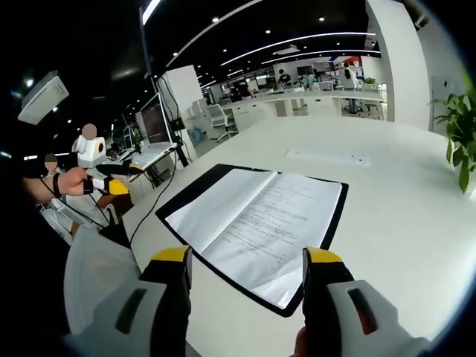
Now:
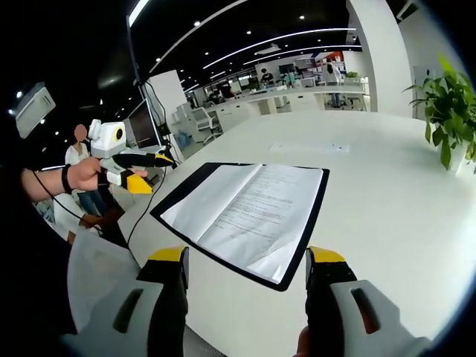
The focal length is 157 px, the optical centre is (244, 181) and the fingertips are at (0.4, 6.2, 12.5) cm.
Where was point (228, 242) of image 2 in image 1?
[235, 258]
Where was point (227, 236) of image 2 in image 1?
[234, 252]
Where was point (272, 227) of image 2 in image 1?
[284, 246]
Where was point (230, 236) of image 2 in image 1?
[238, 251]
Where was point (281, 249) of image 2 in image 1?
[291, 273]
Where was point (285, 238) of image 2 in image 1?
[296, 261]
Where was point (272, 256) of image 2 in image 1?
[281, 281]
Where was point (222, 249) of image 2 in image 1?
[228, 265]
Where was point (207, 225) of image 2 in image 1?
[213, 236]
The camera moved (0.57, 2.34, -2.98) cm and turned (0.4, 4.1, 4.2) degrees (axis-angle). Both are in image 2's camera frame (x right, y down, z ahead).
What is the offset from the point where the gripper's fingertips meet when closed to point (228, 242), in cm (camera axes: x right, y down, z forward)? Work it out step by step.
Match in image 1: (235, 258)
Lens distortion: too large to triangulate
Estimated depth ~ 27.6 cm
Right of the camera ~ -2.9 cm
Down from the camera ~ 11.2 cm
From the fingertips = (right, down, depth) - fingertips = (-2.9, 11.2, 27.6) - (0.4, 6.2, 12.5) = (-3.3, 5.0, 15.1) cm
Would closing now pinch that exact spot? no
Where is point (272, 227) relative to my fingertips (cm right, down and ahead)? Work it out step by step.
Match in image 1: (284, 246)
Lens distortion: too large to triangulate
Estimated depth ~ 27.6 cm
Right of the camera ~ 5.2 cm
Down from the camera ~ 8.3 cm
From the fingertips = (right, down, depth) - fingertips = (5.2, 8.3, 27.6) - (0.4, 6.2, 12.5) = (4.8, 2.1, 15.1) cm
Would closing now pinch that exact spot? no
